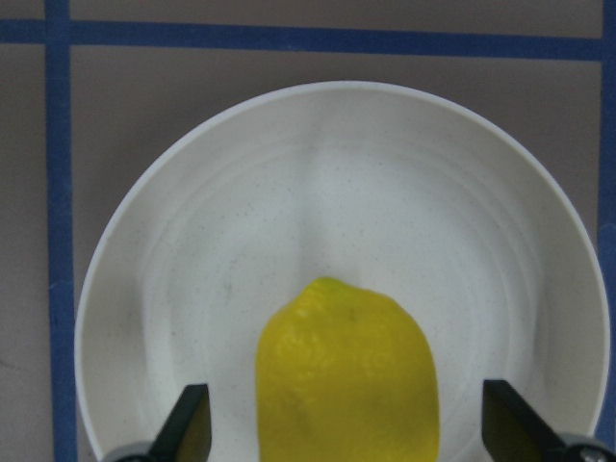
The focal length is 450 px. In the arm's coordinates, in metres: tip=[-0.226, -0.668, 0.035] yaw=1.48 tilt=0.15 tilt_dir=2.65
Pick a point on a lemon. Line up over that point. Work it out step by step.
Lemon: pixel (347, 394)
Where the gripper would land: (342, 392)
Error right in the image ≈ -0.003 m
Error up in the image ≈ 0.011 m
Image right, in the arm's axes = (cos(yaw), sin(yaw)) = (cos(1.48), sin(1.48)) = (0.091, 0.996)
Image up, in the arm's axes = (-sin(yaw), cos(yaw)) = (-0.996, 0.091)
Move = error right × image right + error up × image up = -0.003 × (0.091, 0.996) + 0.011 × (-0.996, 0.091) = (-0.011, -0.002) m
Goal = tip + move = (-0.226, -0.668) + (-0.011, -0.002) = (-0.237, -0.670) m
Distance to move = √((-0.011)² + (-0.002)²) = 0.011 m
Lined up already (within 0.02 m)? 0.011 < 0.02, so yes
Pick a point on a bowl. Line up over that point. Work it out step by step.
Bowl: pixel (377, 187)
Where the gripper would land: (342, 392)
Error right in the image ≈ 0.019 m
Error up in the image ≈ 0.076 m
Image right, in the arm's axes = (cos(yaw), sin(yaw)) = (cos(1.48), sin(1.48)) = (0.091, 0.996)
Image up, in the arm's axes = (-sin(yaw), cos(yaw)) = (-0.996, 0.091)
Move = error right × image right + error up × image up = 0.019 × (0.091, 0.996) + 0.076 × (-0.996, 0.091) = (-0.074, 0.026) m
Goal = tip + move = (-0.226, -0.668) + (-0.074, 0.026) = (-0.300, -0.642) m
Distance to move = √((-0.074)² + 0.026²) = 0.078 m
Lined up already (within 0.02 m)? 0.078 ≥ 0.02, so no
